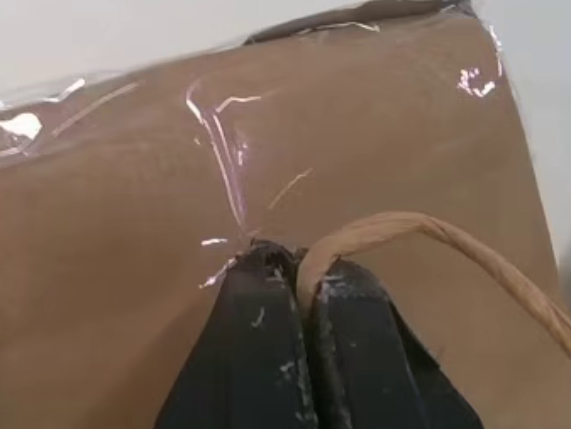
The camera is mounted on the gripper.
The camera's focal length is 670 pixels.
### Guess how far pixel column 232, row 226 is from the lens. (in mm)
109 millimetres

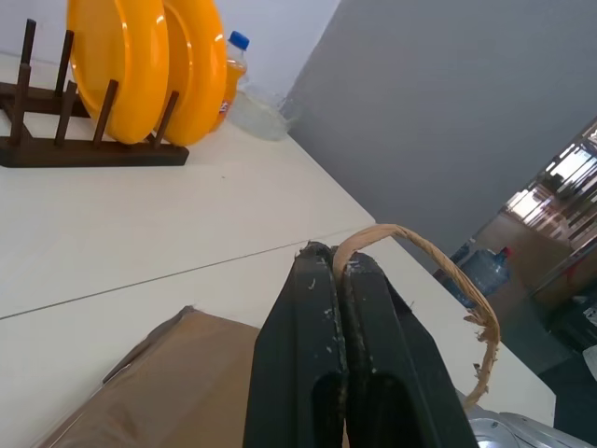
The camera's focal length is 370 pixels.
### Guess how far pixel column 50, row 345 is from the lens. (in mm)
237 millimetres

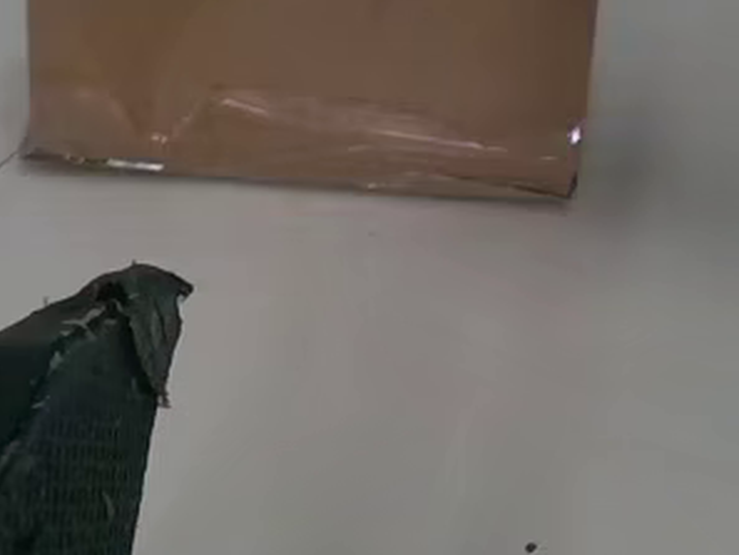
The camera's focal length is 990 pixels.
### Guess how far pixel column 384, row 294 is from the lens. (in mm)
328 millimetres

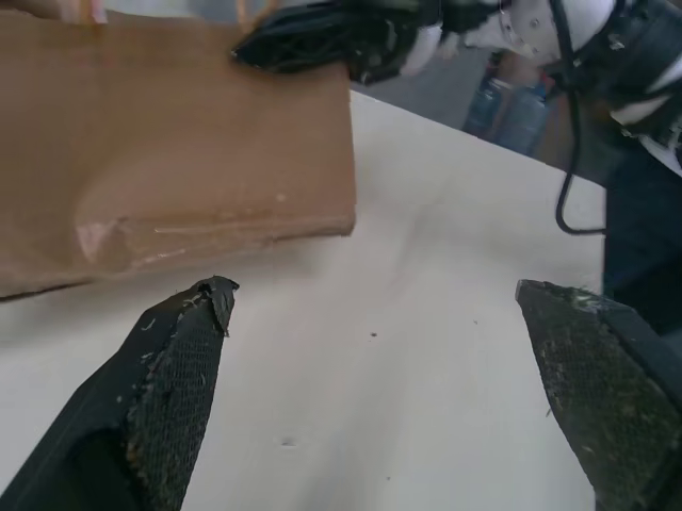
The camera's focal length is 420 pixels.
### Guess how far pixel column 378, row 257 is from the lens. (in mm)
339 millimetres

